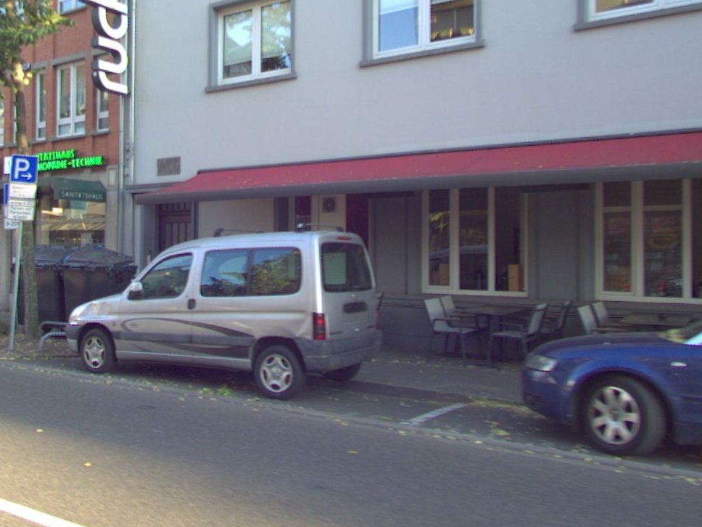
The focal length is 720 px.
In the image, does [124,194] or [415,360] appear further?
[124,194]

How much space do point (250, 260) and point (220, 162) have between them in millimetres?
6256

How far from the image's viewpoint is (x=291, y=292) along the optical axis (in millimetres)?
7796

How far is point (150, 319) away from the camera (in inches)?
329

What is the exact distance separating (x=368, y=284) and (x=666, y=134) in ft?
14.8

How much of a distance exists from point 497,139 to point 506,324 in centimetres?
268

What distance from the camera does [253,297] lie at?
25.5ft

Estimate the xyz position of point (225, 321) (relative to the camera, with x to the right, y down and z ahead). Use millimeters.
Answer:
(-1381, 623, 7900)

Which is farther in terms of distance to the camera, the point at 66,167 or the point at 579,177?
the point at 66,167

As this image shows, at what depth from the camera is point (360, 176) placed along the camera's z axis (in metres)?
10.7

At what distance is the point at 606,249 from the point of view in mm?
10767

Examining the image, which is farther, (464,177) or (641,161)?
(464,177)

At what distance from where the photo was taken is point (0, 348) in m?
10.6

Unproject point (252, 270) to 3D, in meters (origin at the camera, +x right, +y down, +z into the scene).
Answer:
(-1.07, 0.07, 7.69)

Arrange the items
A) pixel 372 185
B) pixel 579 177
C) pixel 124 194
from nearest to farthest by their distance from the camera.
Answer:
pixel 579 177 < pixel 372 185 < pixel 124 194

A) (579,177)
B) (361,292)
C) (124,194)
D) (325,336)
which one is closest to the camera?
(325,336)

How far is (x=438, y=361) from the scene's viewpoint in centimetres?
1066

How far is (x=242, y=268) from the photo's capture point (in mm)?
9030

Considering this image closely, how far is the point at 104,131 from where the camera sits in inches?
599

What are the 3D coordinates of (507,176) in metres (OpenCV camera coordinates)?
(1.87, -1.05, 9.19)

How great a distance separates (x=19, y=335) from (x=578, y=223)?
9784mm

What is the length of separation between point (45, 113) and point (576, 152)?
1192cm

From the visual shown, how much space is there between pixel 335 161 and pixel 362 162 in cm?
75
